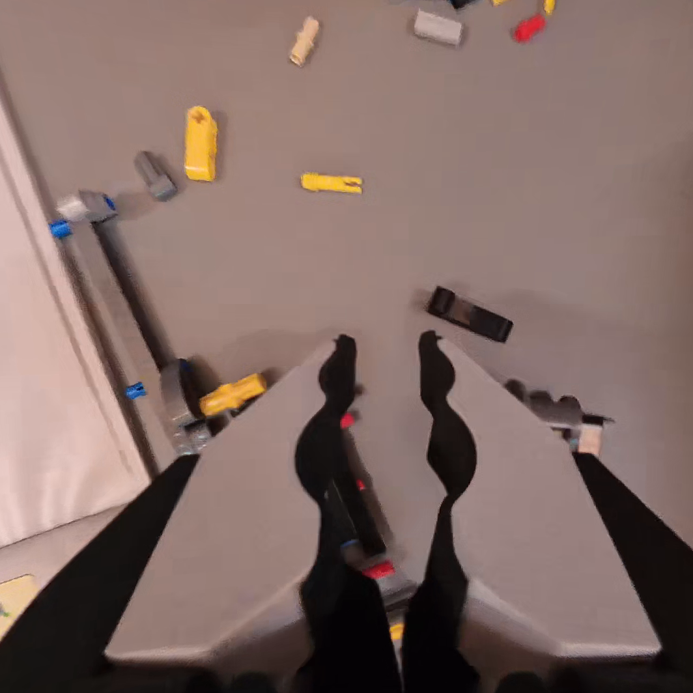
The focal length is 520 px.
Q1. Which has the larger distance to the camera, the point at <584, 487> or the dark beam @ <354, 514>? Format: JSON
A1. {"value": "dark beam @ <354, 514>"}

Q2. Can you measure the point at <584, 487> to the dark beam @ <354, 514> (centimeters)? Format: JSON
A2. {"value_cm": 11.6}

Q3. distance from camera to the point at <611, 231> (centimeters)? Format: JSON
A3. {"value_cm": 19.0}

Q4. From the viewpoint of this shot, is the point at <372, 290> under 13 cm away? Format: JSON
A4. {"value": false}

